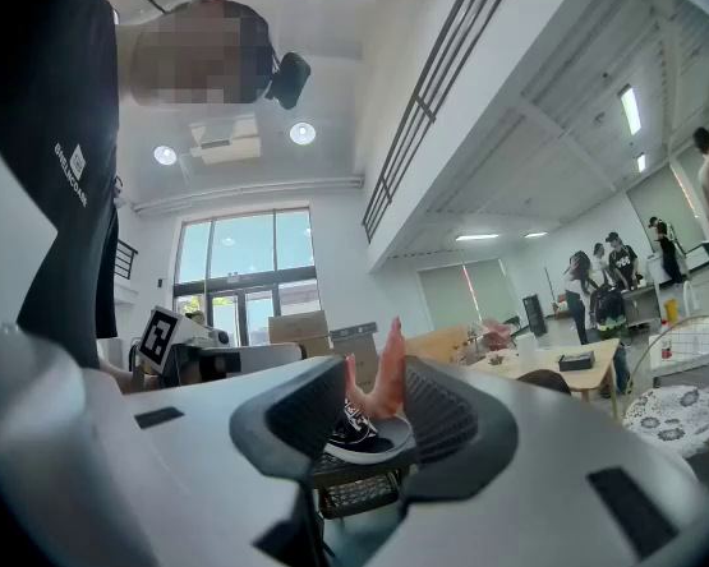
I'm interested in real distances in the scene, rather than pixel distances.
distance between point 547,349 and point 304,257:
4.40 meters
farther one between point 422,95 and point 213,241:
Point 213,241
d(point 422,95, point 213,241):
4.90 meters
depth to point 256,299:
3.93 meters
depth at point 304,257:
4.29 meters
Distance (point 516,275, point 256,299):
7.04 meters
